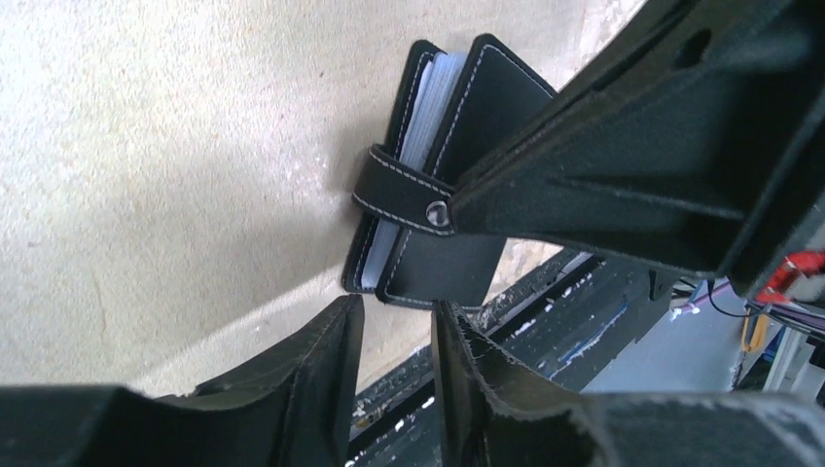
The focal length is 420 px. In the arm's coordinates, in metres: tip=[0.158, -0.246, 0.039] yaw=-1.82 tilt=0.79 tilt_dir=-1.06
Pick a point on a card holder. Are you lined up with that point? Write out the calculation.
Card holder: at (439, 268)
Where the gripper would land, going straight down: (356, 277)
Offset right in the image ≈ 0.031 m
Offset up in the image ≈ 0.002 m
Image right, in the arm's axes = (cos(yaw), sin(yaw)) = (cos(-1.82), sin(-1.82)) = (-0.247, -0.969)
Image up, in the arm's axes = (-sin(yaw), cos(yaw)) = (0.969, -0.247)
Move = offset right × image right + offset up × image up = 0.031 × (-0.247, -0.969) + 0.002 × (0.969, -0.247) = (-0.006, -0.031) m
New position = tip + move = (0.158, -0.246) + (-0.006, -0.031) = (0.152, -0.277) m
Distance to move = √((-0.006)² + (-0.031)²) = 0.032 m
Lined up (within 0.02 m)? 0.032 ≥ 0.02, so no
